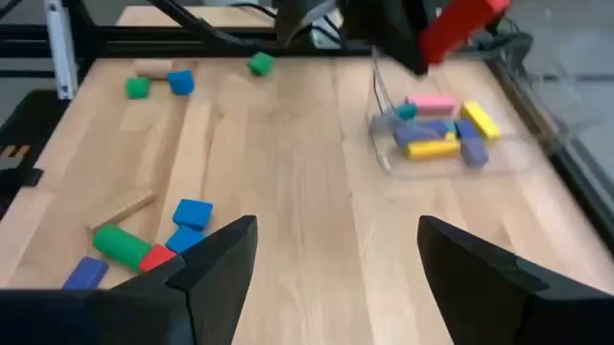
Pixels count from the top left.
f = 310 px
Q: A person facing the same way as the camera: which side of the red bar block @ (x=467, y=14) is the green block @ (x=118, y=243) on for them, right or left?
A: Left
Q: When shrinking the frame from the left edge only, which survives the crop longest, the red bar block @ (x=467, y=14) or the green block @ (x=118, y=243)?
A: The red bar block
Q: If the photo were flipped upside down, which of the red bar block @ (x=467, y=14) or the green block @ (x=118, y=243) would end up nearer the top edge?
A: The green block
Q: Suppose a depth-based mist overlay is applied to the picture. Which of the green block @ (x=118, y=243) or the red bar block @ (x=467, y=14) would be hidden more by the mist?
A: The green block
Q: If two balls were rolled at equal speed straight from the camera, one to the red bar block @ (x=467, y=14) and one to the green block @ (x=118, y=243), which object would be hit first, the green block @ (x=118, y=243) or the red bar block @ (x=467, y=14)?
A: The red bar block
